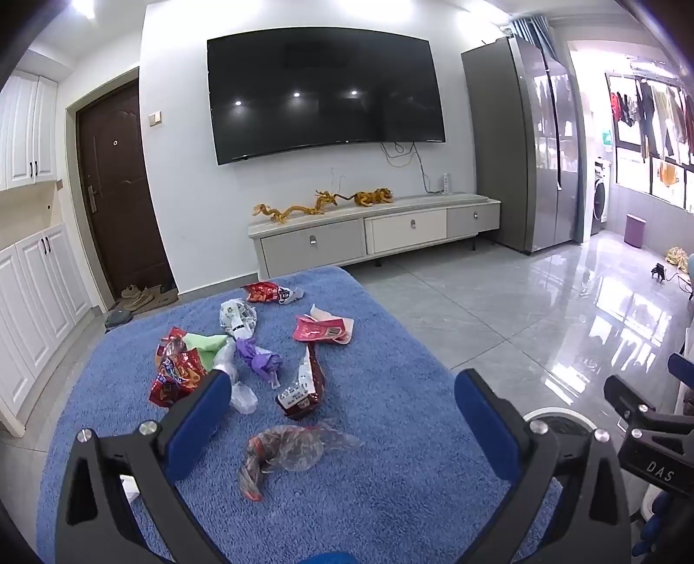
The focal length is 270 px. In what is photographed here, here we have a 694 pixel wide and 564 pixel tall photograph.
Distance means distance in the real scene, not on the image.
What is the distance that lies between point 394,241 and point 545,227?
1.258 meters

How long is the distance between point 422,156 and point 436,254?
73.6cm

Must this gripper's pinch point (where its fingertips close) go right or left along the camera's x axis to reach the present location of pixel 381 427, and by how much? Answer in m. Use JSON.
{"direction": "right", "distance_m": 0.035}

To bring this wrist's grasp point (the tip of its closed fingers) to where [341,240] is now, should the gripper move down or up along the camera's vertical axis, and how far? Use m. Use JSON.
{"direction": "up", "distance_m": 0.326}

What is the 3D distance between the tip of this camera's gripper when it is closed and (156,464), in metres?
0.098

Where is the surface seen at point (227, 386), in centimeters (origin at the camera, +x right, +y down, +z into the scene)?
(-4.9, 4.0, 10.0)

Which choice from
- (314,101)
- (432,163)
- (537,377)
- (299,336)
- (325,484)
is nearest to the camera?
(325,484)

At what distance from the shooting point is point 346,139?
57.02 inches

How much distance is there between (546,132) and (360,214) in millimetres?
1582

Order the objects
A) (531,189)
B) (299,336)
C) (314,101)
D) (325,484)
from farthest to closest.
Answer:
(531,189), (314,101), (299,336), (325,484)

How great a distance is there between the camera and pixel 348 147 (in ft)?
5.018

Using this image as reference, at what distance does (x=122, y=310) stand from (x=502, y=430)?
2.346m

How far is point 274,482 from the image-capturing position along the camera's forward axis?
17.7 cm

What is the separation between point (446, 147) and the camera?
5.698ft

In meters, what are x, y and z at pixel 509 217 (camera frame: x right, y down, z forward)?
(1.295, -0.579, 1.722)

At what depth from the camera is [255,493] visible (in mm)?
157

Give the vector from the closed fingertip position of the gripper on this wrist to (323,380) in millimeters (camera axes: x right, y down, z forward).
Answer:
(-21, 61, 147)

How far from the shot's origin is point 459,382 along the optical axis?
99 mm

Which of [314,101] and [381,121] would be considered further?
[381,121]

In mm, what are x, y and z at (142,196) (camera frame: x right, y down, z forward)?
(-1669, -791, 1638)

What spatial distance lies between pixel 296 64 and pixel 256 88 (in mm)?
282

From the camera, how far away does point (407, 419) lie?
22.4 centimetres

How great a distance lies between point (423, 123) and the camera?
1.536 metres

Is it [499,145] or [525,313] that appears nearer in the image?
[525,313]

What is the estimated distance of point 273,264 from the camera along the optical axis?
4.585ft

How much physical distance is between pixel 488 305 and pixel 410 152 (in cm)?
119.5

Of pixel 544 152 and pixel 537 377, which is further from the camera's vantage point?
pixel 544 152
